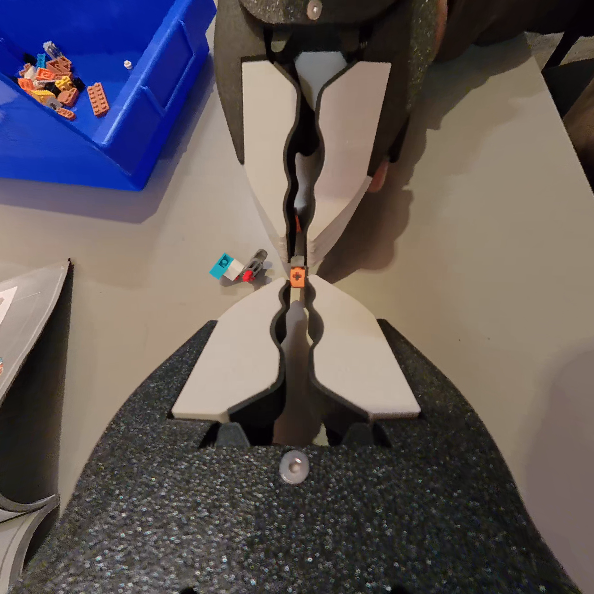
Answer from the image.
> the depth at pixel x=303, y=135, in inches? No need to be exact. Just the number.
5
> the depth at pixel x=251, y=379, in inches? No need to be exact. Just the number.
3
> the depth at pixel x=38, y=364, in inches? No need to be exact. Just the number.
7
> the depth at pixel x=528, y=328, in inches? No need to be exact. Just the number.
5
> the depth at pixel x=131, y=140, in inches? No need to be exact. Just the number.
7
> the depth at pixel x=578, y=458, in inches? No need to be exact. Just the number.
5
